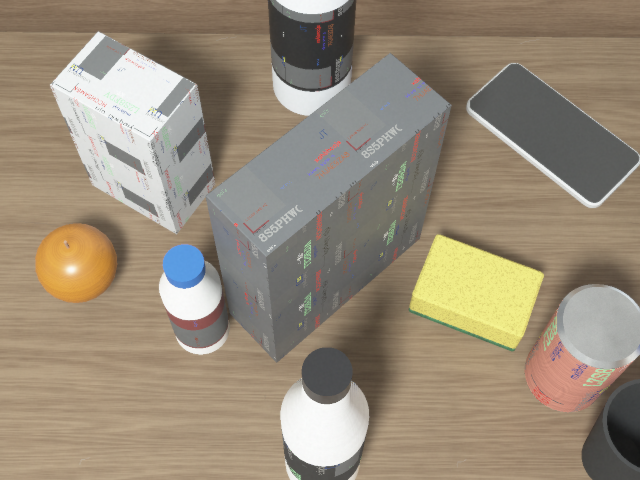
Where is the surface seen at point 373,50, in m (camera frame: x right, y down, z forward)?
(0.053, -0.188, 0.944)

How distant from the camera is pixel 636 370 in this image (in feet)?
2.63

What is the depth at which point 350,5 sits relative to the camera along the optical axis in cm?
79.2

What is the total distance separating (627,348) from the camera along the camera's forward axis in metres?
0.68

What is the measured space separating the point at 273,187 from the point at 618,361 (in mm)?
276

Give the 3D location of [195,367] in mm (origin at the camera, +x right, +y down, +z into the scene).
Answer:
(-105, 107, 799)

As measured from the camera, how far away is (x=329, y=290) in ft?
2.50

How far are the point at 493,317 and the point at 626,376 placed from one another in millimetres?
128

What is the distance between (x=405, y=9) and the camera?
1.95m

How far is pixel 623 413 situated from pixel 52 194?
529mm

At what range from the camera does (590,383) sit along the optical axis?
71.0 cm

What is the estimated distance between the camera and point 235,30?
1920 millimetres

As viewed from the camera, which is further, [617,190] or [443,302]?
[617,190]

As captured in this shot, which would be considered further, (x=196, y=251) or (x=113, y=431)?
(x=113, y=431)

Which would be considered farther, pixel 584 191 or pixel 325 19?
pixel 584 191

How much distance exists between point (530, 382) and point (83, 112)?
0.42 meters

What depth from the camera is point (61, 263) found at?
0.77m
